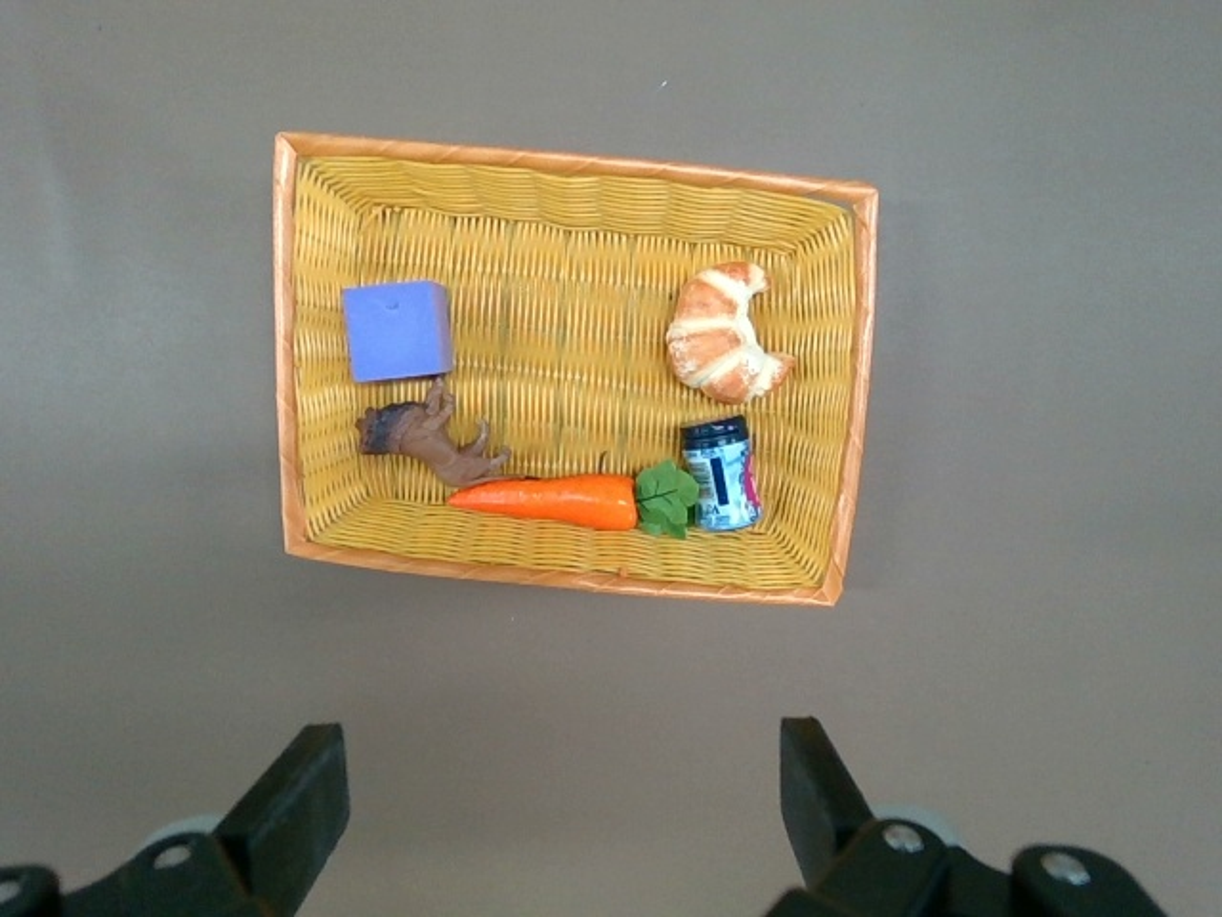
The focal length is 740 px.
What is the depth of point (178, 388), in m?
0.56
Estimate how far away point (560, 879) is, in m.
0.61
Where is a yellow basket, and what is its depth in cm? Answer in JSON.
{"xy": [562, 256], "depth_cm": 54.1}
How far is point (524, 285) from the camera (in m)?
0.54
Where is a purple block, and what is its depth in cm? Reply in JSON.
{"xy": [396, 319], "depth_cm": 49.0}
